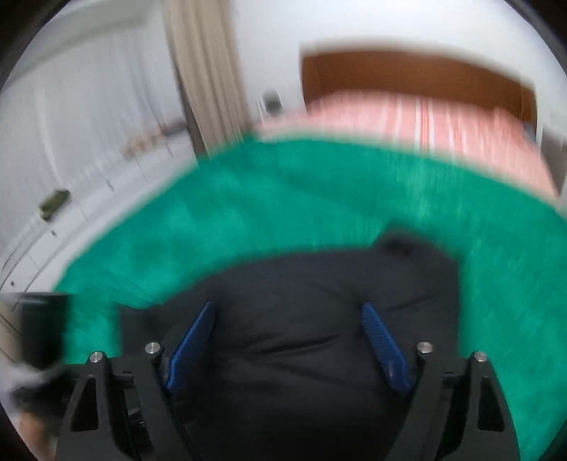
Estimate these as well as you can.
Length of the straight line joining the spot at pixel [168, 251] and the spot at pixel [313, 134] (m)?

0.766 m

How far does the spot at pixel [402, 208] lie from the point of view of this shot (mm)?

405 mm

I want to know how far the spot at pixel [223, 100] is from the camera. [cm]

166.5 cm

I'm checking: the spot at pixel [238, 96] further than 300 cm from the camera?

No

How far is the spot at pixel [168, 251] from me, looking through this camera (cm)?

40.3 cm

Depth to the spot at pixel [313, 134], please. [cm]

86.6 cm

